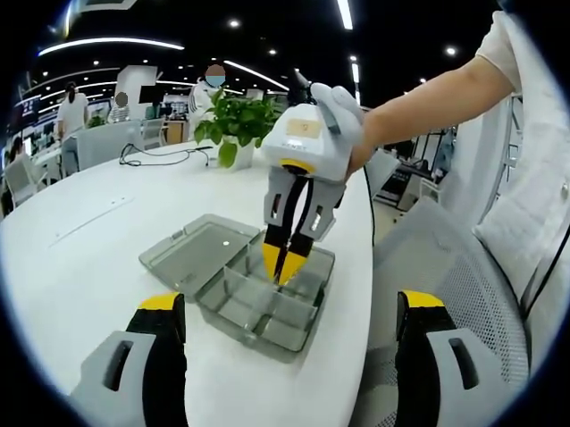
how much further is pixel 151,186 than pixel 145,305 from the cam 15.3 inches
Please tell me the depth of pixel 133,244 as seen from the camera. 9.9 inches
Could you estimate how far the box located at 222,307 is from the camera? 8.0 inches
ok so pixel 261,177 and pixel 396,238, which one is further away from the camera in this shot pixel 261,177
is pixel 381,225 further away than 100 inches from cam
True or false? false
